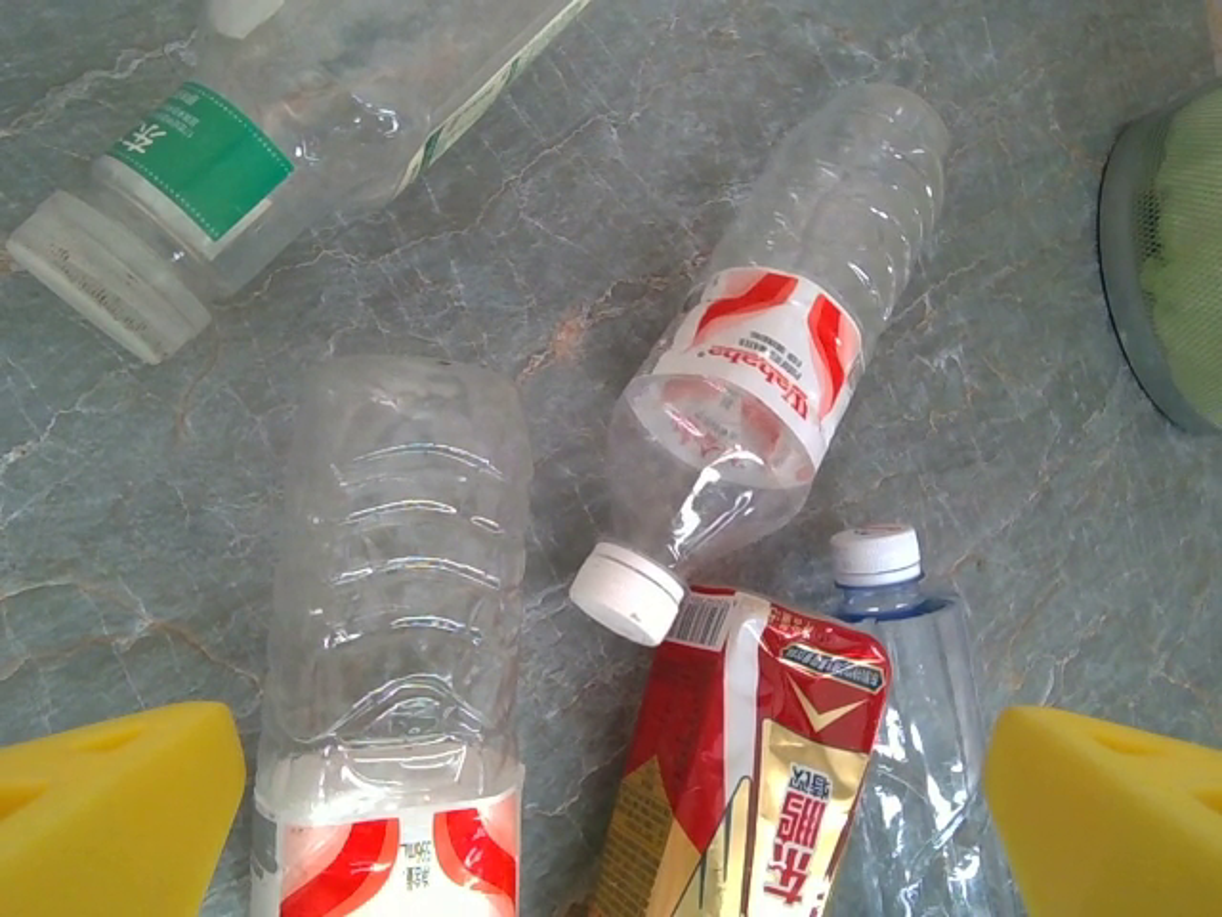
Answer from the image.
If a slot were just wide enough for the white-capped bottle at pixel x=722, y=428 to pass through, could the green label at pixel x=197, y=148 pass through it too? Answer: yes
Which should you avoid if you want the smaller object, the white-capped bottle at pixel x=722, y=428 or the green label at pixel x=197, y=148? Answer: the white-capped bottle
If the green label at pixel x=197, y=148 and the red-white label at pixel x=766, y=329 traded places, would the green label at pixel x=197, y=148 end up to the left or right of the red-white label at pixel x=766, y=329? Answer: right
Printing this photo line by line beginning at the top, would the red-white label at pixel x=766, y=329 start printing later than the green label at pixel x=197, y=148? Answer: yes
